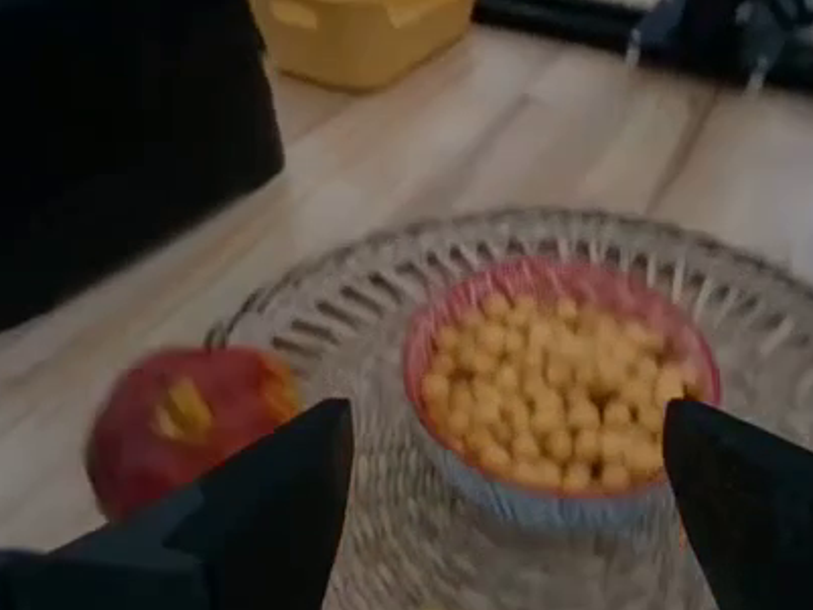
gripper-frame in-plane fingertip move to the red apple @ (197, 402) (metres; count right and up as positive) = -0.096, -0.044
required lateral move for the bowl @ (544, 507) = right
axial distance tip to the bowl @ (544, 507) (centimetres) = 9.1
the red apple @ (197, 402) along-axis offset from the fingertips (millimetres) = 97
